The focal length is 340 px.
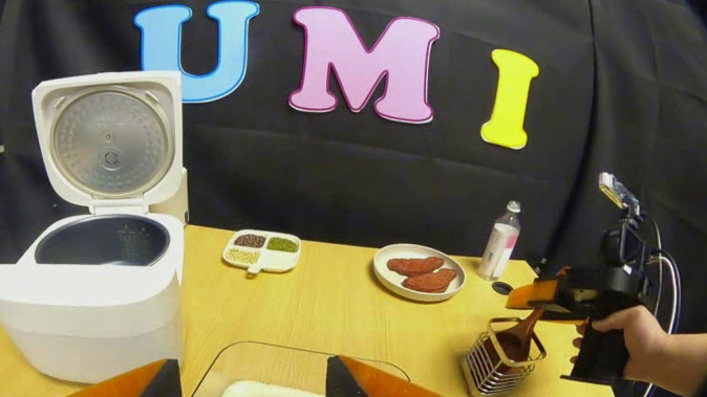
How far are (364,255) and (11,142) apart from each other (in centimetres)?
110.2

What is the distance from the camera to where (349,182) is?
847 millimetres

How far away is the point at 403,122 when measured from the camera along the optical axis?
2.661 ft

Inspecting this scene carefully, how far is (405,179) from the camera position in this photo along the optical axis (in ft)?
2.824

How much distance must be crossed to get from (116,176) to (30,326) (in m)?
0.322

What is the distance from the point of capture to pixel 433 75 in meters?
0.777

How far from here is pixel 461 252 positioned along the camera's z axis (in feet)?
3.119

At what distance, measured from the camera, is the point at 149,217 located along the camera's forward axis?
0.466 m

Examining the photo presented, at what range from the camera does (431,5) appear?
70.7cm

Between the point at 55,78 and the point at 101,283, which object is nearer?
the point at 101,283

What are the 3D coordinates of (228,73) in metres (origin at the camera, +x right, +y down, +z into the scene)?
(-0.282, -0.349, 0.719)

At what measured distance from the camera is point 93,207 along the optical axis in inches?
17.46

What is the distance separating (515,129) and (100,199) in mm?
1000

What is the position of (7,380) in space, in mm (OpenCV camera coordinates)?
(-433, 291, 196)

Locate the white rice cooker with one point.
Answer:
(91, 305)

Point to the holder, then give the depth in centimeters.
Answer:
(499, 355), 38.2 centimeters

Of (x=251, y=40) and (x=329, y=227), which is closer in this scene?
(x=251, y=40)

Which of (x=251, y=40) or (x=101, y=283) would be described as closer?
(x=101, y=283)

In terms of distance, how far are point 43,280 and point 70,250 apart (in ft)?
0.693
